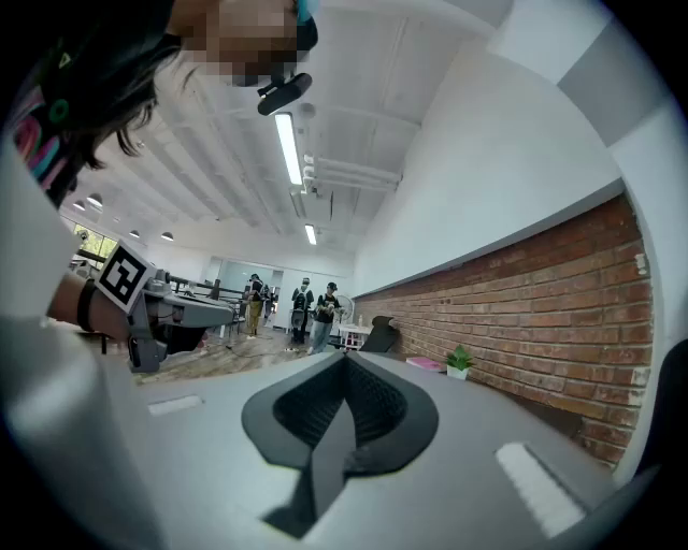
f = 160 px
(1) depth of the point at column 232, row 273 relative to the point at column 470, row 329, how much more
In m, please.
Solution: Just about 3.74 meters.
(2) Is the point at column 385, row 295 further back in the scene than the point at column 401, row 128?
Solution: Yes.
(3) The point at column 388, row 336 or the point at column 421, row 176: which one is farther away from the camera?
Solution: the point at column 388, row 336
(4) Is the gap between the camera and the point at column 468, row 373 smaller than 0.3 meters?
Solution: No.
